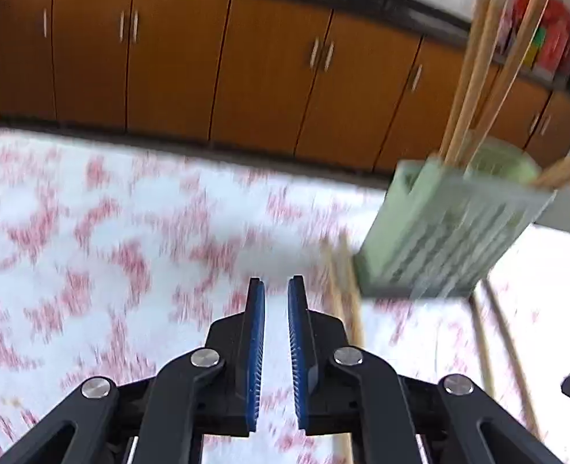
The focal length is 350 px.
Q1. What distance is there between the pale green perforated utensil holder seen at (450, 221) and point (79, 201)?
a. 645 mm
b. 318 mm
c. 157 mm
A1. b

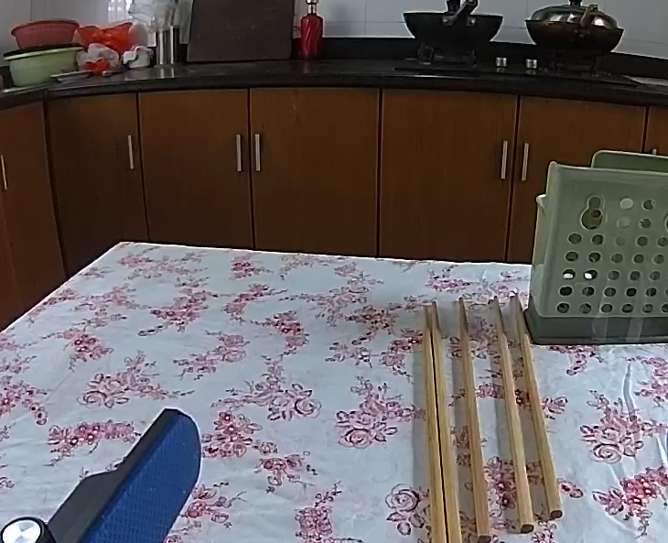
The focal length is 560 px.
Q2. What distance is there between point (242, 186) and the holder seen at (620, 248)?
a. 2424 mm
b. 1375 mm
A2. b

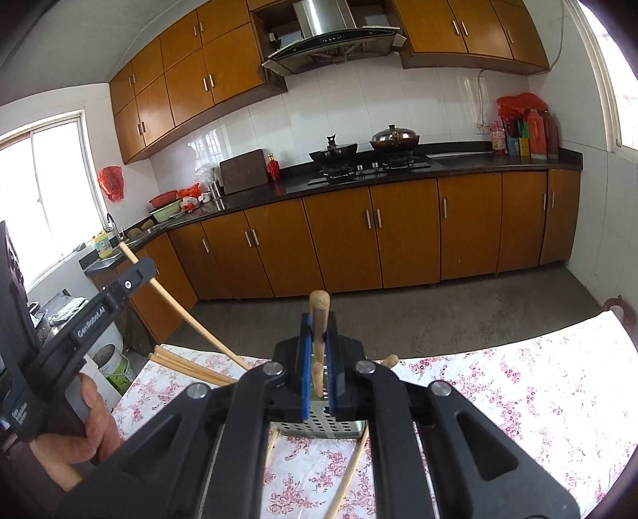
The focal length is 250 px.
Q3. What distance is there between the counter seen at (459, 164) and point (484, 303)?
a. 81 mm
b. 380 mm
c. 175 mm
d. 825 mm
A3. d

